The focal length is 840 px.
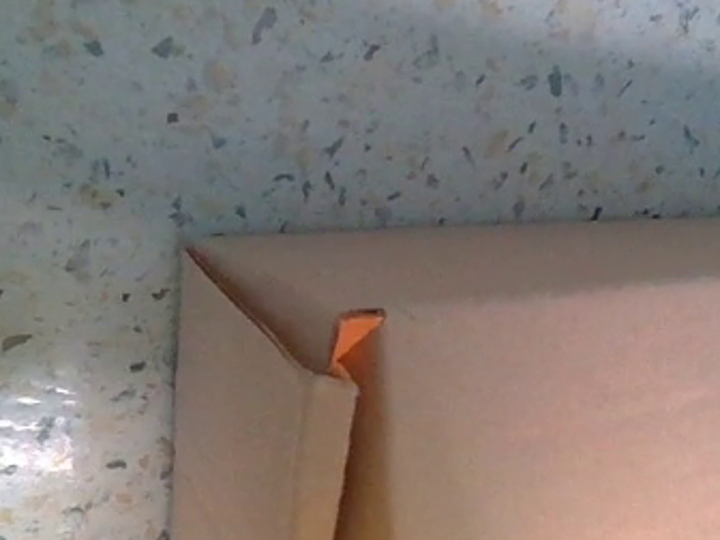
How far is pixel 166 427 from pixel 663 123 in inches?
4.20

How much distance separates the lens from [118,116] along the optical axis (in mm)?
105

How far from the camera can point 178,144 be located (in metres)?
0.110

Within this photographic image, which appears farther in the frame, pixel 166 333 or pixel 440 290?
pixel 166 333

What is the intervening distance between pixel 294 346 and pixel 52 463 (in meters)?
0.049

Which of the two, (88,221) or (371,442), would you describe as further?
(88,221)

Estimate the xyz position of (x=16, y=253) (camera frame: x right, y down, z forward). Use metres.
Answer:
(-0.043, -0.002, 0.103)

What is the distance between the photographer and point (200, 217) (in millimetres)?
115

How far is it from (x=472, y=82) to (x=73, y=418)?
78mm

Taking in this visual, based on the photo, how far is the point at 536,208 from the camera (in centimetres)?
15.0

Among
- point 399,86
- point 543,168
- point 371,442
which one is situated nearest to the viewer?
point 371,442

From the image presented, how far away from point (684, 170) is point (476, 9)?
0.212 ft

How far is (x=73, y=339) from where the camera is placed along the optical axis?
0.111 m

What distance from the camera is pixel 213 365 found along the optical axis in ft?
0.347

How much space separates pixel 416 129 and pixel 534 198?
3.0 centimetres

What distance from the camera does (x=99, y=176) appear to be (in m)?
0.106

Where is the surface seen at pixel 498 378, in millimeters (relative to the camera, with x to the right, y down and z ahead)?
(15, 12, 92)

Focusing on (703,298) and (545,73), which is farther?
(545,73)

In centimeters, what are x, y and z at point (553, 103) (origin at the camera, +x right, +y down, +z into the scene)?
(3.3, -2.8, 14.3)

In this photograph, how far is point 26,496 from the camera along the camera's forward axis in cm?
11.5

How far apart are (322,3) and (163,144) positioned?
0.094ft

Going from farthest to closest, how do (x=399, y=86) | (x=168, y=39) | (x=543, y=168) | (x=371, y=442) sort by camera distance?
(x=543, y=168) > (x=399, y=86) > (x=168, y=39) > (x=371, y=442)

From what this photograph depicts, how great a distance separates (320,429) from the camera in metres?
0.084
